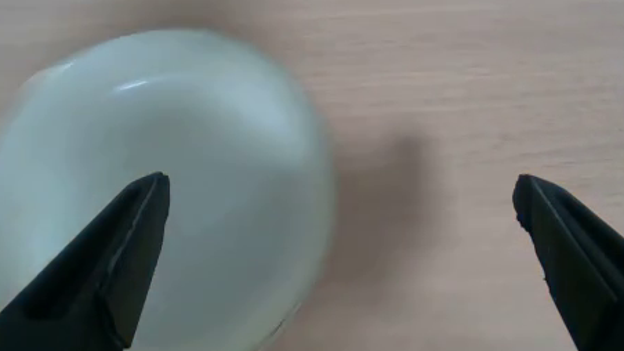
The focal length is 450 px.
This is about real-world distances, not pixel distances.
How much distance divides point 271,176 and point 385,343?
75 mm

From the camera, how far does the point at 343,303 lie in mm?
158

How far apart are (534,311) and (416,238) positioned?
0.046 m

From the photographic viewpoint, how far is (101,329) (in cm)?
7.9

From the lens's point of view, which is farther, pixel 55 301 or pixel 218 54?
pixel 218 54

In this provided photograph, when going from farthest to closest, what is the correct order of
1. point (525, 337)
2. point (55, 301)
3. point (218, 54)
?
point (218, 54) > point (525, 337) > point (55, 301)

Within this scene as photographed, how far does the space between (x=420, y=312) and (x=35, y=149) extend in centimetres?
16.7

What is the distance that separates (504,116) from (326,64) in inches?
3.01

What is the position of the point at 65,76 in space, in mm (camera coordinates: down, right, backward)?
(-44, -109, -202)

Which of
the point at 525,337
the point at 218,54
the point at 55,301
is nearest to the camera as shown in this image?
the point at 55,301

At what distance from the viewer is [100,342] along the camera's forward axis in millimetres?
78

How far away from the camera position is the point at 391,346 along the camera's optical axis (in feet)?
0.495

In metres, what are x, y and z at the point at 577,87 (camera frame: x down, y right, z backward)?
(-0.036, 0.108, -0.186)

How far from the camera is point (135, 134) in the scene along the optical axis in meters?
0.189

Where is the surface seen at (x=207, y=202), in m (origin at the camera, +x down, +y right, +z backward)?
(0.010, -0.041, -0.175)

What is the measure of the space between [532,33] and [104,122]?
18.7 cm

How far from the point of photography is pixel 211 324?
157mm

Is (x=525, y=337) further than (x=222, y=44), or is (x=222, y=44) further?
(x=222, y=44)

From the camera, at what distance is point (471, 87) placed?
0.189 meters

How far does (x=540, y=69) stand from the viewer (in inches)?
7.52

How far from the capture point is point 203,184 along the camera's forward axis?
17.8 cm

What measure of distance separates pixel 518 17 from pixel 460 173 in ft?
0.267
